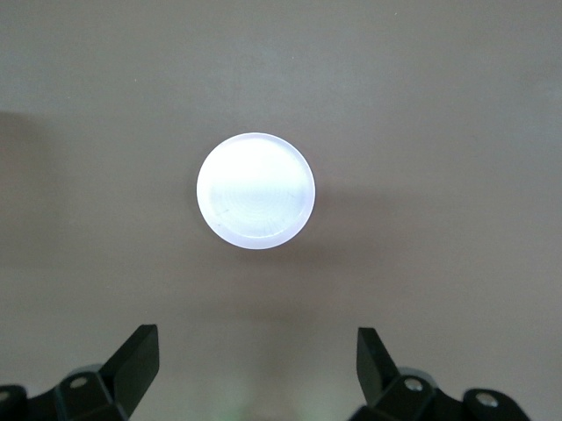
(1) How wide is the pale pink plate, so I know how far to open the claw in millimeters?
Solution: 186 mm.
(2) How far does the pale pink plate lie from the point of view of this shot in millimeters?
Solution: 547 mm.
